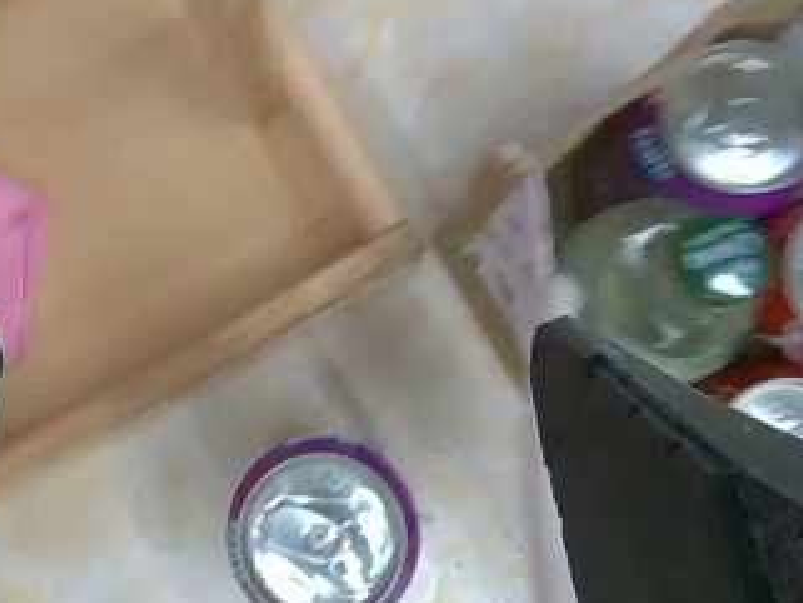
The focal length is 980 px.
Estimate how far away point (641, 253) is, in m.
0.295
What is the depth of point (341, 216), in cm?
44.8
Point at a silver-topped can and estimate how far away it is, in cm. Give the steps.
Pixel: (323, 524)
Edges: (228, 535), (419, 535)
Size in the image = 419 - 228 = 191 px
Physical size ~ 6.2 cm
Distance from the camera = focal length * physical size / size in the image = 980 * 6.2 / 191 = 31.8 cm
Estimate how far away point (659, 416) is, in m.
0.103
